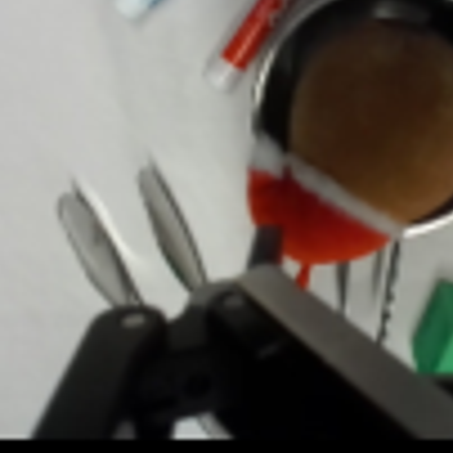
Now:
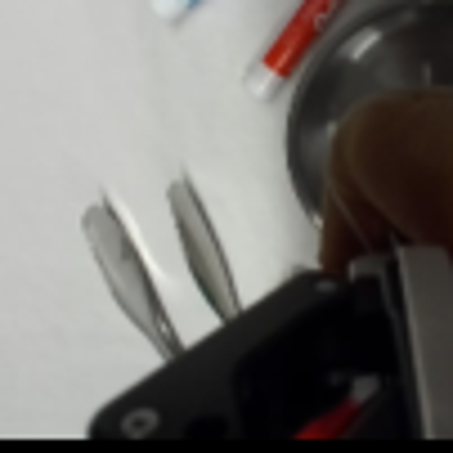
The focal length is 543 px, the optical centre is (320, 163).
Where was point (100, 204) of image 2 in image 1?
[71, 192]
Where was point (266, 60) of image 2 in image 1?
[225, 54]
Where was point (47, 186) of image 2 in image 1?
[18, 177]
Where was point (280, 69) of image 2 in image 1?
[237, 62]
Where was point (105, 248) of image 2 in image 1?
[78, 233]
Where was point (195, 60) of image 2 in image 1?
[158, 55]
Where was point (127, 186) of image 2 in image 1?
[97, 174]
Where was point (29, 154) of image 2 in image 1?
out of view
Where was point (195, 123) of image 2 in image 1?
[160, 113]
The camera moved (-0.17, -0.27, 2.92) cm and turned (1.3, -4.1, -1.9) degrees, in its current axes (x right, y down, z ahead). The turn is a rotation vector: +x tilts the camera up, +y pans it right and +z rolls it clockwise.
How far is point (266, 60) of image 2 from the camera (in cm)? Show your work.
Match in image 1: (225, 54)
Lens distortion: small
Corrected for the turn = (225, 54) rotated by (-1.3, 4.1, 1.9) degrees = (268, 65)
Disparity in y = 65 - 60 = 5 px, too small to triangulate
Depth by eye ≈ 26.7 cm
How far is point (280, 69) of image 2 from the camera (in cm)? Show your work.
Match in image 1: (237, 62)
Lens distortion: small
Corrected for the turn = (237, 62) rotated by (-1.3, 4.1, 1.9) degrees = (280, 73)
Disparity in y = 73 - 69 = 4 px, too small to triangulate
Depth by eye ≈ 26.8 cm
